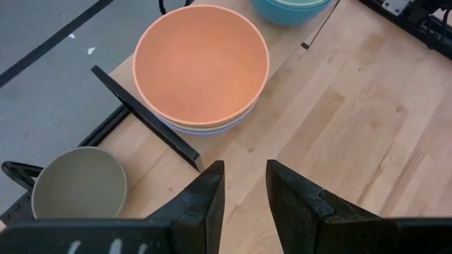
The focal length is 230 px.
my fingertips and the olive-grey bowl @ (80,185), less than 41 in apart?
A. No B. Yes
B. Yes

